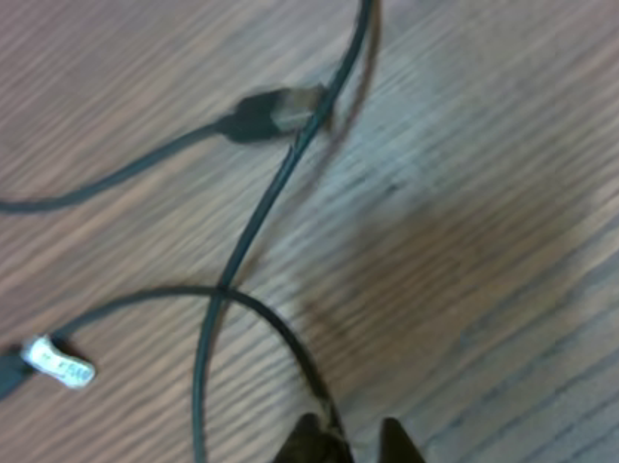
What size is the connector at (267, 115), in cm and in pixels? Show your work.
True span ≈ 3.2 cm
Edge pixels: (218, 128), (318, 103)
Apparent span = sqrt((318 - 218)^2 + (128 - 103)^2) = 103 px
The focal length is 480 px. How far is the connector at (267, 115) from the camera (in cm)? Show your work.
Distance = focal length * true span / apparent span = 480 * 3.2 / 103 = 14.9 cm
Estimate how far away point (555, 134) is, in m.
0.138
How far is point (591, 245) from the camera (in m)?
0.140
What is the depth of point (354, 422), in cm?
15.5
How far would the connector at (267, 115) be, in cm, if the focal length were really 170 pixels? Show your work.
Distance = focal length * true span / apparent span = 170 * 3.2 / 103 = 5.3 cm
